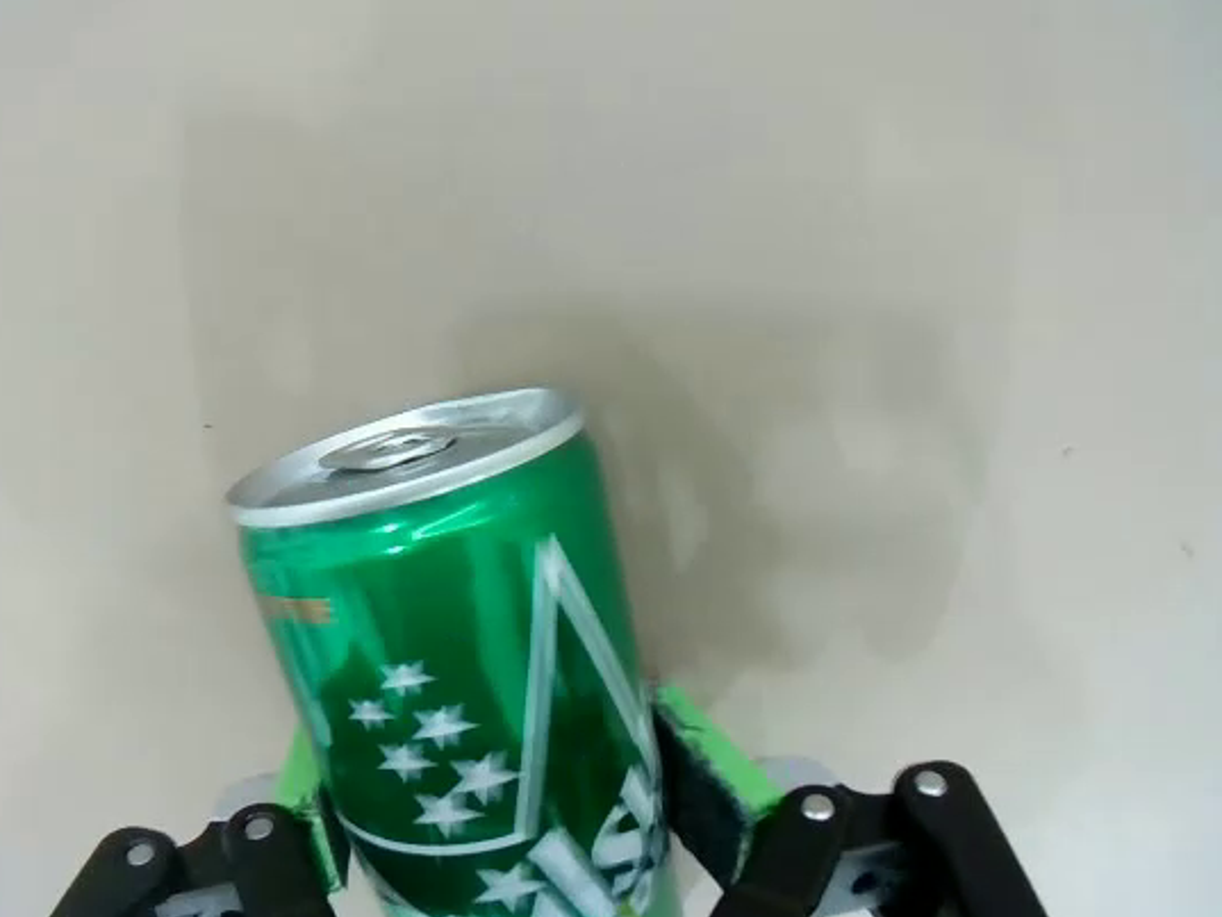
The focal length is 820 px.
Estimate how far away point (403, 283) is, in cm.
13.1
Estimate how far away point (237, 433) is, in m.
0.14
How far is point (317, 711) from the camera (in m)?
0.10
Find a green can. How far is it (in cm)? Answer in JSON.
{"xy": [428, 549], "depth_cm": 9.0}
